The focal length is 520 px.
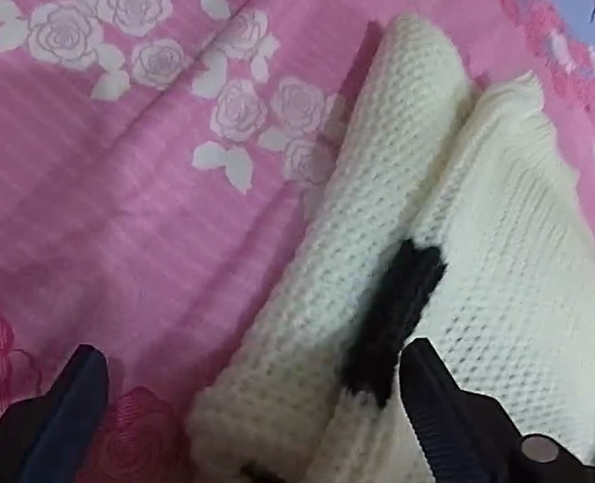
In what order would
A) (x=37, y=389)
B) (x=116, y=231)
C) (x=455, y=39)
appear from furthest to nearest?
(x=455, y=39)
(x=116, y=231)
(x=37, y=389)

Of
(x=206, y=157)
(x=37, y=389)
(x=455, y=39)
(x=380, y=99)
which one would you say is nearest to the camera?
(x=37, y=389)

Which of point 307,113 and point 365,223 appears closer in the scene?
point 365,223

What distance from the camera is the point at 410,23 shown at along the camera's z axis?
197mm

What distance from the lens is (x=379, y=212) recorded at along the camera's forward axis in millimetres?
153

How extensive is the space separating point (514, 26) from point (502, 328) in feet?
0.766

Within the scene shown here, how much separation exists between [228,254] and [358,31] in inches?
4.55

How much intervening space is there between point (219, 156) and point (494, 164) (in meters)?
0.104

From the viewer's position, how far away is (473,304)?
0.157 m

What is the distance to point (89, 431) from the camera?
0.095m

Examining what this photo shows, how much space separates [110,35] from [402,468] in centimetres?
15.1

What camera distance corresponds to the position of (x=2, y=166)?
0.118m

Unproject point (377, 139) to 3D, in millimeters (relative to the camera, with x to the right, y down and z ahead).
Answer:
(27, -33, 166)

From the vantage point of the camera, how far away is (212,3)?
0.537 ft

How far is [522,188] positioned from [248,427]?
0.472ft

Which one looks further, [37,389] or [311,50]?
[311,50]

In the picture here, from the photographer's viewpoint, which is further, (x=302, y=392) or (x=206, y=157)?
(x=206, y=157)

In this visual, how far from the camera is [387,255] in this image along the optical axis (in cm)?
14.8

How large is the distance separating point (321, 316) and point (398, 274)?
2.6 centimetres

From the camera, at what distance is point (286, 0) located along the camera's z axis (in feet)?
0.598

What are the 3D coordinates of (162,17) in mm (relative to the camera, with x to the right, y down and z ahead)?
(-43, -74, 153)

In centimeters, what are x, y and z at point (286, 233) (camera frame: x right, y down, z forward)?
(-0.4, -0.2, 16.4)

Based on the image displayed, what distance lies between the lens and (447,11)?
25.2 cm
